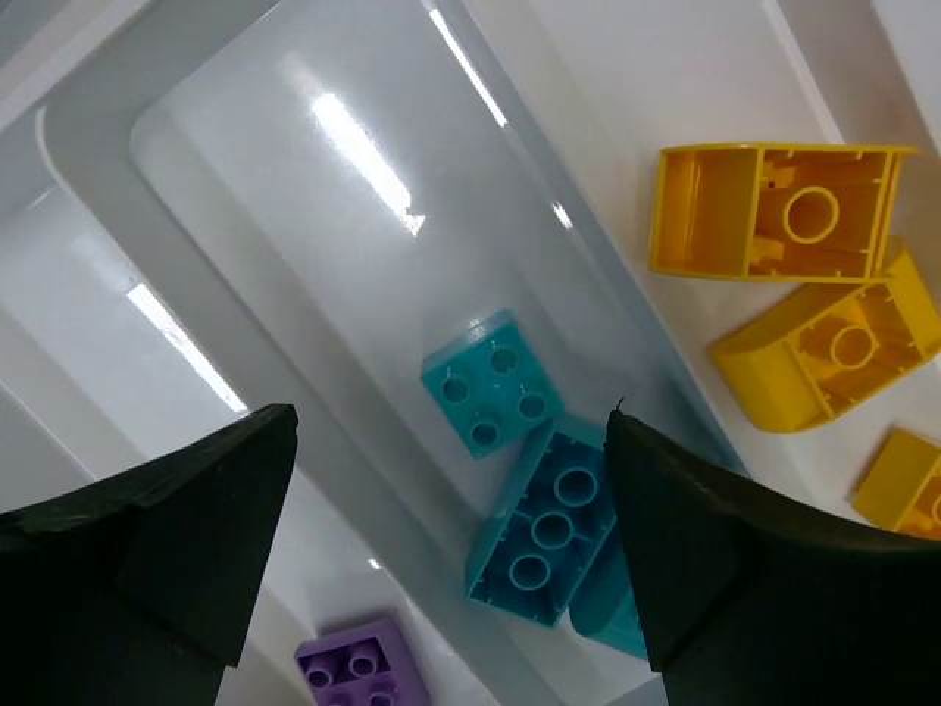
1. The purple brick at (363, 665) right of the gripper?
no
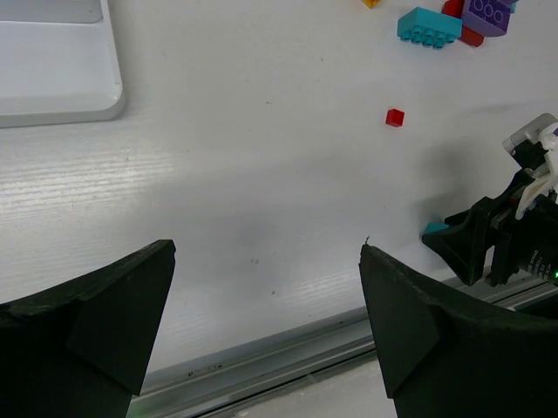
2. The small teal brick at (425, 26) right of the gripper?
yes
